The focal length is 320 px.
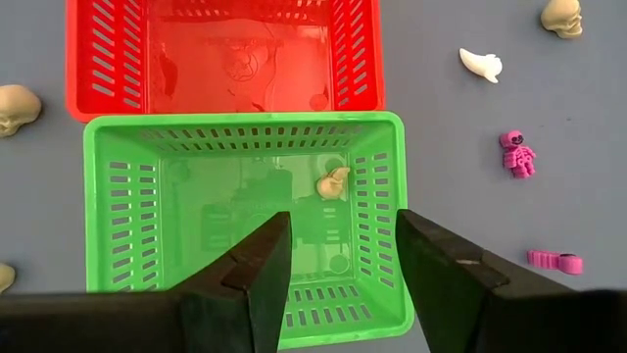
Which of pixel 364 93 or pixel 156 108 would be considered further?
pixel 156 108

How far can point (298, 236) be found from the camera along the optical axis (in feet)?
0.689

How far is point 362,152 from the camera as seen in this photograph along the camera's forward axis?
0.642 ft

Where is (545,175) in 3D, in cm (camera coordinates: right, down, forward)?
(17.8, -0.1, 24.0)

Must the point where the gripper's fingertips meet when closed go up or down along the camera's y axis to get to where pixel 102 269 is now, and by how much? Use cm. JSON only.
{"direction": "down", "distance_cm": 2.4}

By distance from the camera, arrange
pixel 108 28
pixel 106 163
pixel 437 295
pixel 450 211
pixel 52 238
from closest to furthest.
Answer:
pixel 437 295
pixel 106 163
pixel 108 28
pixel 52 238
pixel 450 211

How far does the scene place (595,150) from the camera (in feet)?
0.812

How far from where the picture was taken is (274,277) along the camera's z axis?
0.078 meters

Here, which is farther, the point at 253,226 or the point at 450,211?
the point at 450,211

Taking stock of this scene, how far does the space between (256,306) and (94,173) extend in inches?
4.79

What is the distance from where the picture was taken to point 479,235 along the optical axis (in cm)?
23.0

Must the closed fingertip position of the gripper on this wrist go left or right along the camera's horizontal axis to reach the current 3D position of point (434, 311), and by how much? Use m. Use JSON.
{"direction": "right", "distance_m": 0.020}

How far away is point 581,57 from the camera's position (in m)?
0.251

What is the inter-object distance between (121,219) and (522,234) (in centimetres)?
26.5

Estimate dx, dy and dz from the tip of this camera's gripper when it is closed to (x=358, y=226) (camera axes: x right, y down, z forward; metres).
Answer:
(0.020, 0.014, 0.098)

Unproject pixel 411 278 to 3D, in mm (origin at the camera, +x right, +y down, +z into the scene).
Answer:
(29, 30, 92)

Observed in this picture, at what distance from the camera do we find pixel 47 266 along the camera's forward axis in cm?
19.0

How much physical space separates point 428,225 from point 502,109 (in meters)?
0.196

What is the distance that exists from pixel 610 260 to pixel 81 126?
38.9cm

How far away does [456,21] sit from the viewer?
238 mm

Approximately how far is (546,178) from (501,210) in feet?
0.150

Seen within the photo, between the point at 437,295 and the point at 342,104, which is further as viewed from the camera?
the point at 342,104

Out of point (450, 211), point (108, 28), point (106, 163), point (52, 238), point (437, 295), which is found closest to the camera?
point (437, 295)

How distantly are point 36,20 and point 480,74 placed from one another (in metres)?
0.298

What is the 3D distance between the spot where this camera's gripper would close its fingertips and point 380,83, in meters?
0.093

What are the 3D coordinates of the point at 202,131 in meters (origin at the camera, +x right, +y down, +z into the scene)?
(-0.056, -0.023, 0.162)

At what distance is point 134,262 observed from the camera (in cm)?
16.8
